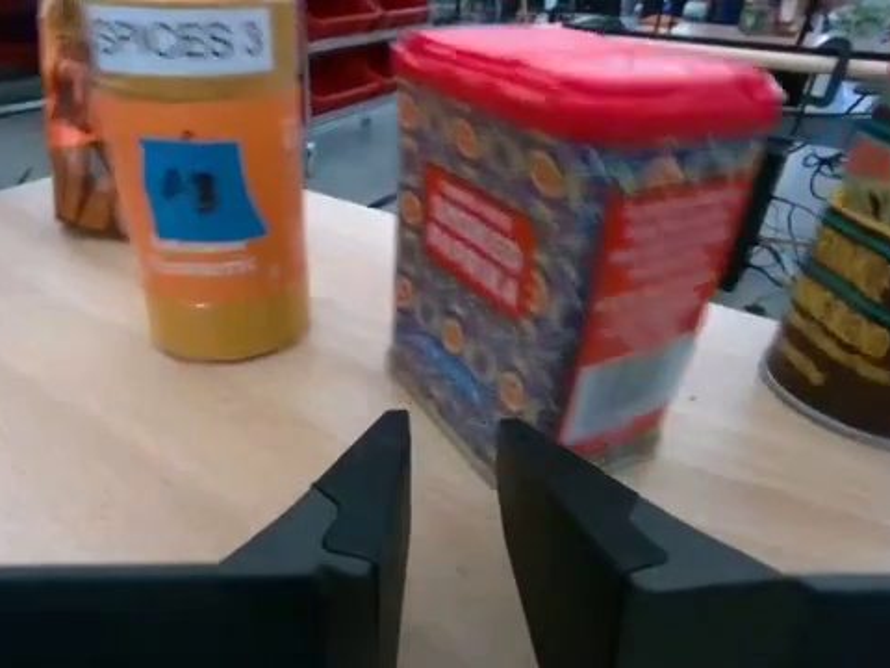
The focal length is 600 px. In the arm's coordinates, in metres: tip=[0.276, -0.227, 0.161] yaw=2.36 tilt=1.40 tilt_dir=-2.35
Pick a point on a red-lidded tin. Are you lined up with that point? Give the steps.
Red-lidded tin: at (584, 136)
Where the gripper would land if lowered vertically: (454, 520)
Gap right in the image ≈ 0.017 m
Gap up in the image ≈ 0.003 m
Image right, in the arm's axes = (cos(yaw), sin(yaw)) = (cos(2.36), sin(2.36)) = (-0.710, 0.704)
Image up, in the arm's axes = (-sin(yaw), cos(yaw)) = (-0.704, -0.710)
Move = gap right * image right + gap up * image up = 0.017 * (-0.710, 0.704) + 0.003 * (-0.704, -0.710) = (-0.014, 0.010) m
Goal = tip + move = (0.276, -0.227) + (-0.014, 0.010) = (0.262, -0.217) m
Distance to move = sqrt((-0.014)^2 + 0.010^2) = 0.017 m
Lined up (within 0.02 m)? 0.017 < 0.02, so yes
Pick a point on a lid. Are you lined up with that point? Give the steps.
Lid: at (596, 89)
Where the gripper would land if lowered vertically: (454, 520)
Gap right in the image ≈ 0.018 m
Gap up in the image ≈ 0.004 m
Image right, in the arm's axes = (cos(yaw), sin(yaw)) = (cos(2.36), sin(2.36)) = (-0.710, 0.704)
Image up, in the arm's axes = (-sin(yaw), cos(yaw)) = (-0.704, -0.710)
Move = gap right * image right + gap up * image up = 0.018 * (-0.710, 0.704) + 0.004 * (-0.704, -0.710) = (-0.016, 0.010) m
Goal = tip + move = (0.276, -0.227) + (-0.016, 0.010) = (0.260, -0.217) m
Distance to move = sqrt((-0.016)^2 + 0.010^2) = 0.019 m
Lined up (within 0.02 m)? 0.019 < 0.02, so yes
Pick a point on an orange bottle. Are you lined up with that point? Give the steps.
Orange bottle: at (197, 91)
Where the gripper would land if lowered vertically: (454, 520)
Gap right in the image ≈ -0.051 m
Gap up in the image ≈ 0.048 m
Image right, in the arm's axes = (cos(yaw), sin(yaw)) = (cos(2.36), sin(2.36)) = (-0.710, 0.704)
Image up, in the arm's axes = (-sin(yaw), cos(yaw)) = (-0.704, -0.710)
Move = gap right * image right + gap up * image up = -0.051 * (-0.710, 0.704) + 0.048 * (-0.704, -0.710) = (0.002, -0.070) m
Goal = tip + move = (0.276, -0.227) + (0.002, -0.070) = (0.278, -0.297) m
Distance to move = sqrt(0.002^2 + (-0.070)^2) = 0.070 m
Lined up (within 0.02 m)? 0.070 >= 0.02, so no
